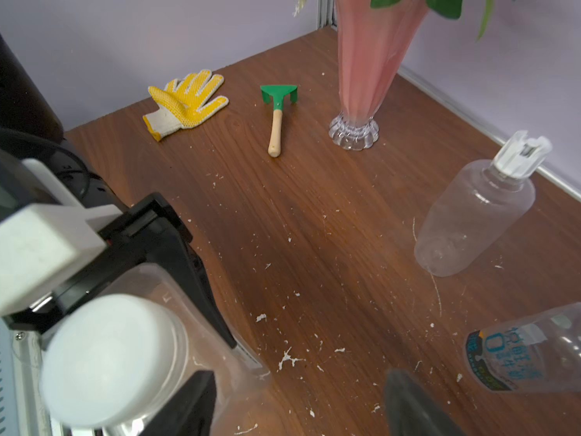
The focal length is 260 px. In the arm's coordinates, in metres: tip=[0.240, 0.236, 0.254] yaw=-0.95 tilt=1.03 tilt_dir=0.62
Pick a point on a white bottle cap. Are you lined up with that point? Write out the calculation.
White bottle cap: pixel (115, 359)
Going straight down, the gripper lands at: (288, 405)
Offset right in the image ≈ -0.055 m
Offset up in the image ≈ 0.005 m
Image right, in the arm's axes = (cos(yaw), sin(yaw)) = (cos(-0.95), sin(-0.95)) = (0.582, -0.813)
Image up, in the arm's axes = (-sin(yaw), cos(yaw)) = (0.813, 0.582)
Move = offset right · image right + offset up · image up = -0.055 · (0.582, -0.813) + 0.005 · (0.813, 0.582) = (-0.028, 0.048) m
Target = tip + move = (0.240, 0.236) + (-0.028, 0.048) = (0.212, 0.284) m
Length of the move = √((-0.028)² + 0.048²) = 0.056 m
Lined up (within 0.02 m)? 0.056 ≥ 0.02, so no
